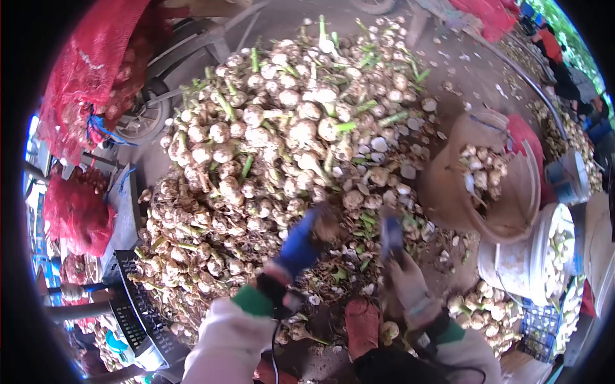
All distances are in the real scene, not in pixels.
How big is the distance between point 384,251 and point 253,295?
0.284 meters

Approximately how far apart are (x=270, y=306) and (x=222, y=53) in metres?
0.730

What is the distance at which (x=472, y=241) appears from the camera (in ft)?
1.646

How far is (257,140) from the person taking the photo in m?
0.428

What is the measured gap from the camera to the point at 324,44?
0.514 metres

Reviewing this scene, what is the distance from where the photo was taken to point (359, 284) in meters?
0.496

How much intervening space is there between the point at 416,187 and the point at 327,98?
365mm

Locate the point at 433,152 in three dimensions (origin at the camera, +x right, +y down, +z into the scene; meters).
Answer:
(0.356, -0.150, 0.574)

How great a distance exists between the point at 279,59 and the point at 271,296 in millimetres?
613

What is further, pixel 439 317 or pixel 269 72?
pixel 269 72

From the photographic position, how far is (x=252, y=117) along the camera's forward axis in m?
0.400

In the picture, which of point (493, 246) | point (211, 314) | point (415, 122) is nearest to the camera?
point (211, 314)

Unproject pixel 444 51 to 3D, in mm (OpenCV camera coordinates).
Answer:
(645, -795, 699)

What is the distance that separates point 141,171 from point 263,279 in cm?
90.9

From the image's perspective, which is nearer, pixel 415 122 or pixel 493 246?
pixel 493 246

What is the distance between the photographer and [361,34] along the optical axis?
64.8 cm

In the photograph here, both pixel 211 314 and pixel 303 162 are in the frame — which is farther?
pixel 303 162

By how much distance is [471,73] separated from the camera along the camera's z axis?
666mm

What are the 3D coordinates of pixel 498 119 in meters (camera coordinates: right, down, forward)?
(0.400, -0.183, 0.296)

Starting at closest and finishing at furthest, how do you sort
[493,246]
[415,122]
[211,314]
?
[211,314], [493,246], [415,122]

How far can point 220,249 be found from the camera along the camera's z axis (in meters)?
0.510

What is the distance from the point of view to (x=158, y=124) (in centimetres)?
62.8

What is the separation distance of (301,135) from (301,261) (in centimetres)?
28.2
